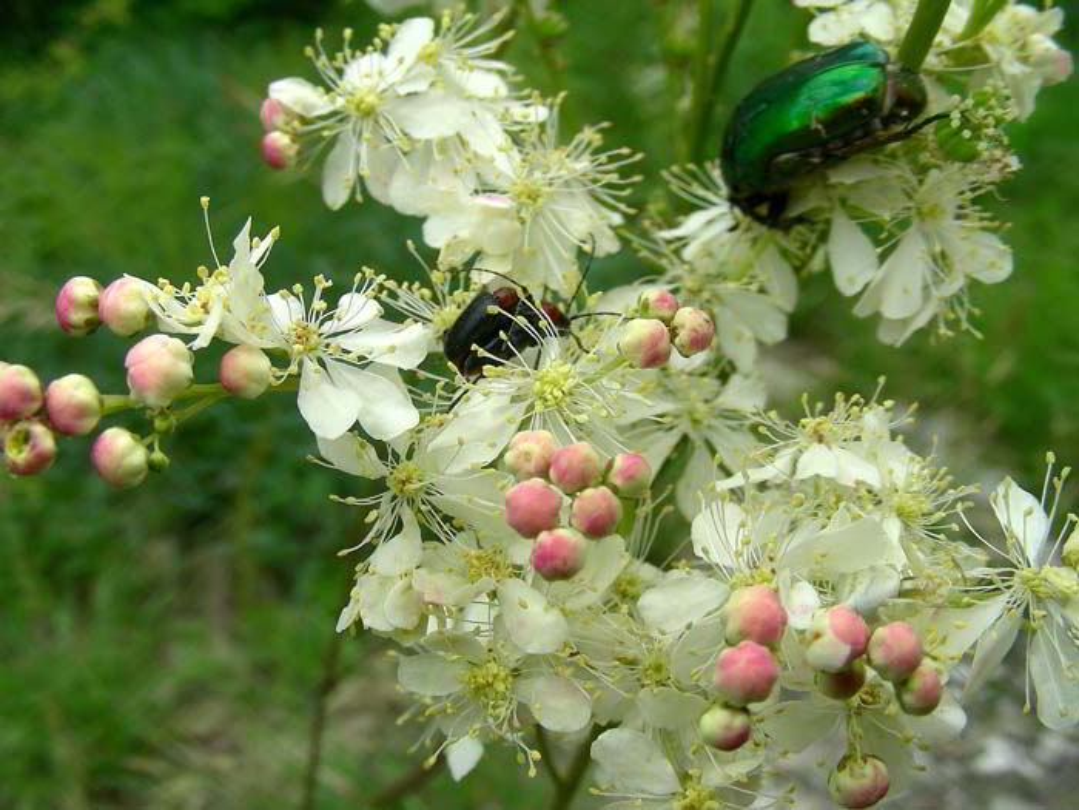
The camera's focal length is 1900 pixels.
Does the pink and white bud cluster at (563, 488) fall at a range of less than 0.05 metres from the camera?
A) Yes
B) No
B)

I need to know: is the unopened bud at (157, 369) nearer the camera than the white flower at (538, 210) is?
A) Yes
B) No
A)

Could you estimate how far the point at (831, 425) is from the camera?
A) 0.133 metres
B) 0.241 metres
A)

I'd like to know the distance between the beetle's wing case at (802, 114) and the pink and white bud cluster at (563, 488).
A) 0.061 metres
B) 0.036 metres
B)

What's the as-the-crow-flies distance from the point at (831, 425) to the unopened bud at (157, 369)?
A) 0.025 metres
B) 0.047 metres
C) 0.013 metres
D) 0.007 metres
B)

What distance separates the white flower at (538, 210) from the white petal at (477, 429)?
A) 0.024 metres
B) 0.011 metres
A)

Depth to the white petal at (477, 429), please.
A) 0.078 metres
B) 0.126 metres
B)

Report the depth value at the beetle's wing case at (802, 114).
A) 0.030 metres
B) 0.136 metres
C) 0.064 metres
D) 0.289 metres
B)

